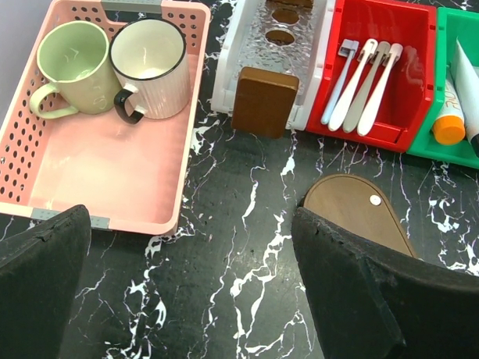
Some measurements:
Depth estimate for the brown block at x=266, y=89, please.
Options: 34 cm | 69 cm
34 cm
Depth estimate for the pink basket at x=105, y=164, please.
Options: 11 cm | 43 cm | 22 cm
43 cm
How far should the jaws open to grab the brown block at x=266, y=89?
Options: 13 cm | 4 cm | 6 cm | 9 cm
6 cm
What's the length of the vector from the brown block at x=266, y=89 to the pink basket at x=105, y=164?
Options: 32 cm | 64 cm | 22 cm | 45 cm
22 cm
